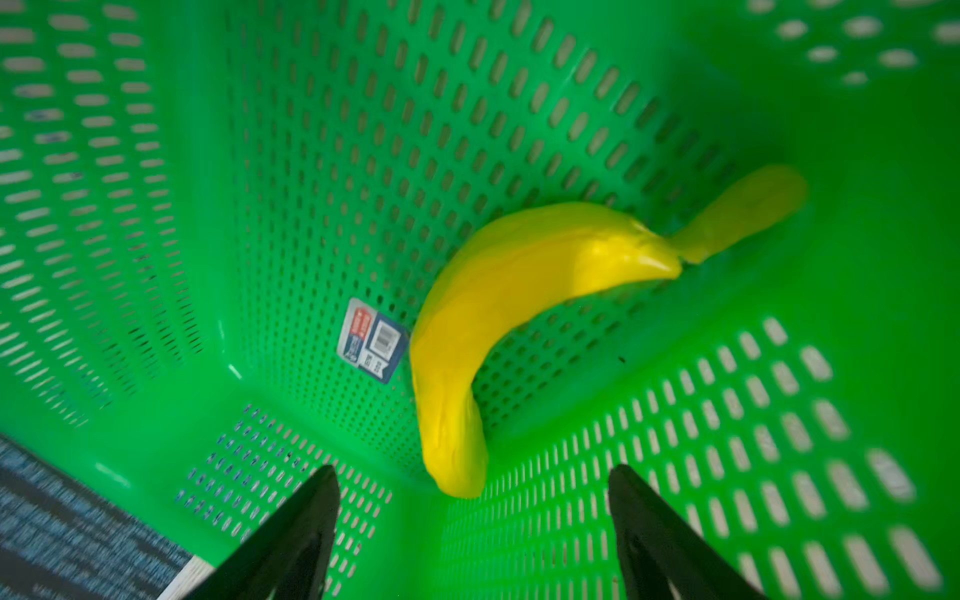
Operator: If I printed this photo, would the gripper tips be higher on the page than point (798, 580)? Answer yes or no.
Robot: Yes.
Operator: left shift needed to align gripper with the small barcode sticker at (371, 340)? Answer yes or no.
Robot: Yes.
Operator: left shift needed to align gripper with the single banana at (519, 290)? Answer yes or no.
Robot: No.
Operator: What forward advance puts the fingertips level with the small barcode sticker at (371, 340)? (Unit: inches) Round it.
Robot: 4 in.
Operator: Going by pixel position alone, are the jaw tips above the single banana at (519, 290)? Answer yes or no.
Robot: No.
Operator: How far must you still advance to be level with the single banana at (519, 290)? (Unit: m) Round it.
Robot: 0.04 m.
